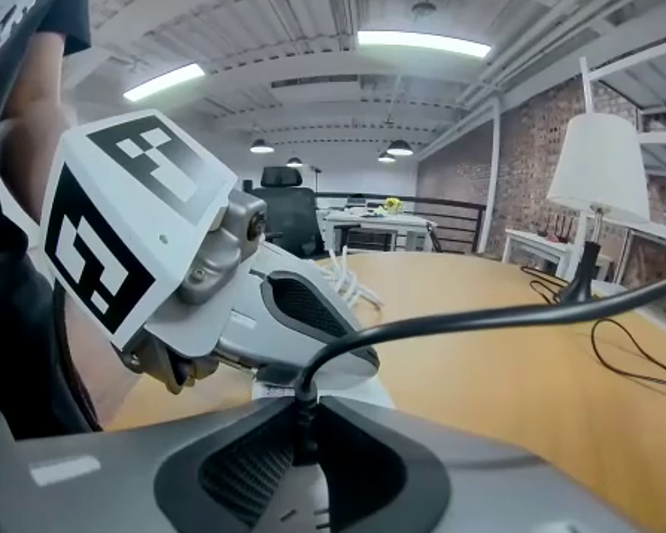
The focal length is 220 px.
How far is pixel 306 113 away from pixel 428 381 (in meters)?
4.836

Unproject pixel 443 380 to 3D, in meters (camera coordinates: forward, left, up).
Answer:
(0.176, -0.100, -0.099)

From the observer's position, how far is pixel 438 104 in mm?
3262

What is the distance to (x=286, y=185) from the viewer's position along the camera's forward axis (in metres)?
1.656

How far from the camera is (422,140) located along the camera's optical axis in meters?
4.408

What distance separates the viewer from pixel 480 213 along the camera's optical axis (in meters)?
2.826

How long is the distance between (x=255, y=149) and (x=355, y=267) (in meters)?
4.522

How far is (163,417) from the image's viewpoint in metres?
0.121

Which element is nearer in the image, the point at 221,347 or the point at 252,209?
the point at 221,347

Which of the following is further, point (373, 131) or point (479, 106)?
point (373, 131)

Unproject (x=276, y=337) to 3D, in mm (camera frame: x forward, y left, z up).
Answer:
(118, 32, -40)

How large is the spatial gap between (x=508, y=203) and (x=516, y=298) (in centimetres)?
285.3

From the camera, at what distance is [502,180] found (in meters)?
2.490

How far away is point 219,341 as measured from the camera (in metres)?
0.103

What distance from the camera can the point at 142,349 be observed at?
94mm

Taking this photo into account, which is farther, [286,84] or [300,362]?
[286,84]

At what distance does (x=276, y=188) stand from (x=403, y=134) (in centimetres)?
405.3
